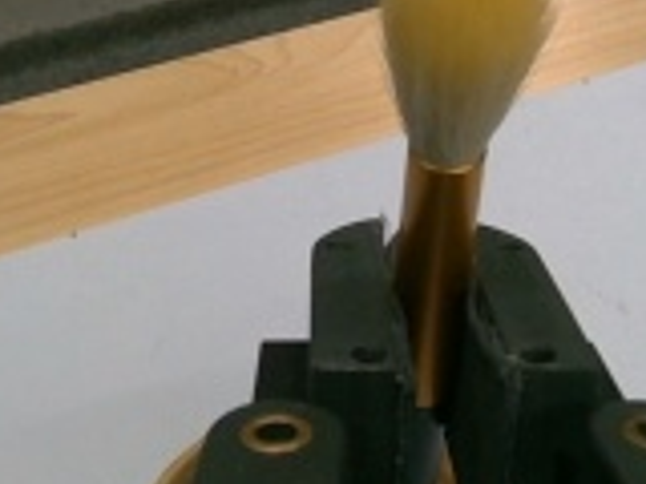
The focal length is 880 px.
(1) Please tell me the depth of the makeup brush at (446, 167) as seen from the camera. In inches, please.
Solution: 3.4in
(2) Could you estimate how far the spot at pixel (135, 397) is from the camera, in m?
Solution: 0.254m
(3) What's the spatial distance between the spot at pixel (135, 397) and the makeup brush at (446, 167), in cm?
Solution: 18.8cm
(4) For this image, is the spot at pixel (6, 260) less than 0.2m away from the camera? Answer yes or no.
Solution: no
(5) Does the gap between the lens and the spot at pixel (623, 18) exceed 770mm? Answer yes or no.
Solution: no
